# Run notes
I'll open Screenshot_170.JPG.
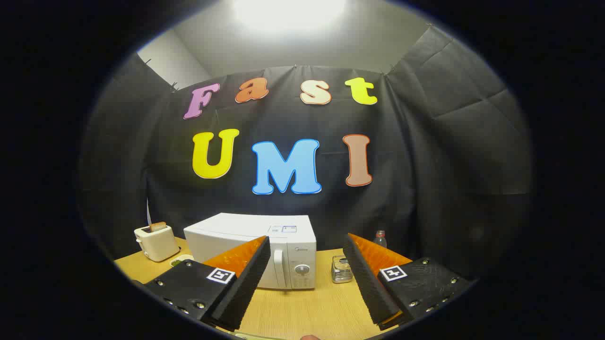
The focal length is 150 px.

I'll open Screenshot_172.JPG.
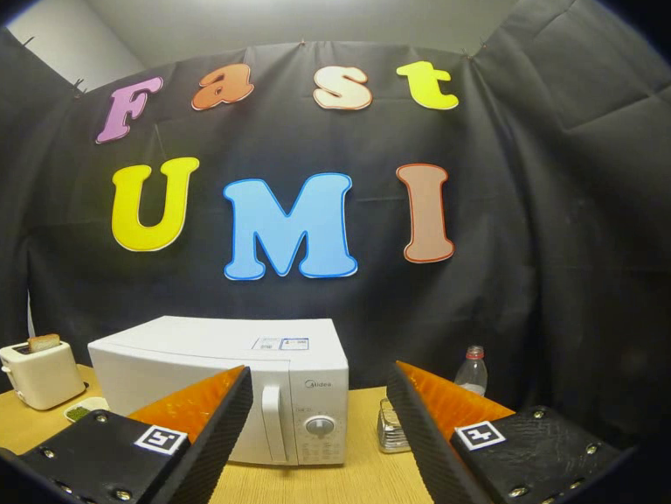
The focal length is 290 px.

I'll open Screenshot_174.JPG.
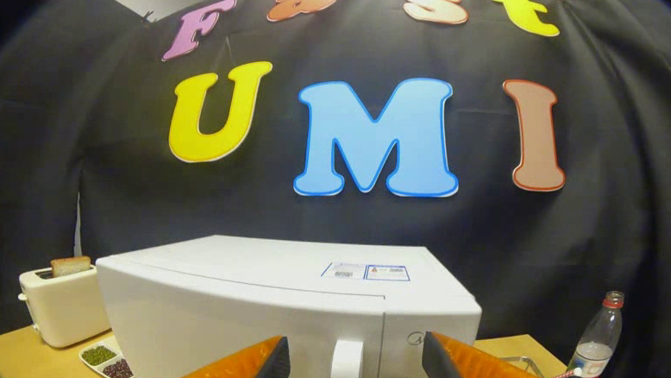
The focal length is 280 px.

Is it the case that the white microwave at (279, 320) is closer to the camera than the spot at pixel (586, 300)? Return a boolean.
true

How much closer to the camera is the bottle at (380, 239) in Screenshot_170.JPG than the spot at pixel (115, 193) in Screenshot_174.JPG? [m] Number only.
0.282

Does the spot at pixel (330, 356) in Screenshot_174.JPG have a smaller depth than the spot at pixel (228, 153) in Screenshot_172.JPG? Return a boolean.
true

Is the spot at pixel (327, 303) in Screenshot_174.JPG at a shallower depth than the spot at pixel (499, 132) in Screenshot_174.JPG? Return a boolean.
true

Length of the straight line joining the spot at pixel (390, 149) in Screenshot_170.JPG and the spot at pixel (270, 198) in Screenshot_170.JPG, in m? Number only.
0.680

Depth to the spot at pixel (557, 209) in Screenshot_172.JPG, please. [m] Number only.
0.552

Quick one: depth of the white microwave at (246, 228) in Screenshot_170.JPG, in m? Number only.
0.426

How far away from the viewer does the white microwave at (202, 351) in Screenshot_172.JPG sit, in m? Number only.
0.343

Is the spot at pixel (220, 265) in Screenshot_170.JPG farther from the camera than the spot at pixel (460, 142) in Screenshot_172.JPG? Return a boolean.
false

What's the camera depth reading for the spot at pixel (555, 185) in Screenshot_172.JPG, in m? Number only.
0.552

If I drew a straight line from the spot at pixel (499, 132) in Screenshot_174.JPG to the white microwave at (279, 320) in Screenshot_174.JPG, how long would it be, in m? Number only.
0.579

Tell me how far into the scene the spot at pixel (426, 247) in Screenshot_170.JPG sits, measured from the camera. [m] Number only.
0.500

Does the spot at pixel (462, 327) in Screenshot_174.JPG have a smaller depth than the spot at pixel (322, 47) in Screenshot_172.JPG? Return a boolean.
true

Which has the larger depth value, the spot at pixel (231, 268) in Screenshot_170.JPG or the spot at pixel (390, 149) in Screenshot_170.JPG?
spot at pixel (390, 149) in Screenshot_170.JPG

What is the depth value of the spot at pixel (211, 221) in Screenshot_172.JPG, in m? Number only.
0.720

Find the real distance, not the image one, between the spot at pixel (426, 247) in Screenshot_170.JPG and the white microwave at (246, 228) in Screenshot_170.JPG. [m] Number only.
0.794

